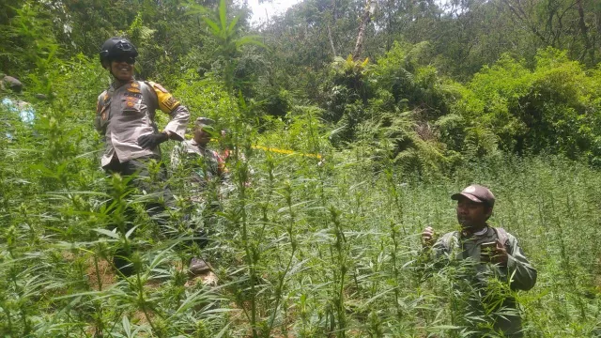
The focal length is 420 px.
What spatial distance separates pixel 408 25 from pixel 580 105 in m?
17.7

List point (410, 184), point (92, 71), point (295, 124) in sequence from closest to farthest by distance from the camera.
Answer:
point (295, 124) → point (92, 71) → point (410, 184)

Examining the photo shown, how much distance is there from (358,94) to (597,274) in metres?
8.74

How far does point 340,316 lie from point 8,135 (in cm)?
288

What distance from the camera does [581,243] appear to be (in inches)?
210

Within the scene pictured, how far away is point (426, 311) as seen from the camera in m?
2.10

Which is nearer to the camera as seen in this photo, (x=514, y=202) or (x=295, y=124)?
(x=295, y=124)

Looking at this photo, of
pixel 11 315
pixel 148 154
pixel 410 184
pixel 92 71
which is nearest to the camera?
pixel 11 315

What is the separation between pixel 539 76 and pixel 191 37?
38.3 ft

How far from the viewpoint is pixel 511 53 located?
25.7m

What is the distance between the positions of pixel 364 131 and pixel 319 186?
212cm

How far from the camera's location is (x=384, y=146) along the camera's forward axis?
3.17 metres

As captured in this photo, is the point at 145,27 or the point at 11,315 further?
the point at 145,27

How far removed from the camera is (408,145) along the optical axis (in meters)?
11.0

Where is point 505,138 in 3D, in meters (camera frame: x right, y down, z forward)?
(6.54, -0.97, 13.33)

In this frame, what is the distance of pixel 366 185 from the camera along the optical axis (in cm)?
353

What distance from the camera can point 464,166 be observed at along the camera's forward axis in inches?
393

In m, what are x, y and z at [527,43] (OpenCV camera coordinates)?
(14.38, -7.95, 26.52)

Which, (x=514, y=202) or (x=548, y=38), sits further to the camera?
(x=548, y=38)

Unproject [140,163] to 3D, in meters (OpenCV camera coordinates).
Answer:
(-1.17, -0.04, 3.04)

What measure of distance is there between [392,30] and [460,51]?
16.5 ft

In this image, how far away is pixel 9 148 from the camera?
2545mm

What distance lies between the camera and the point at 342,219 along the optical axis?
82.1 inches
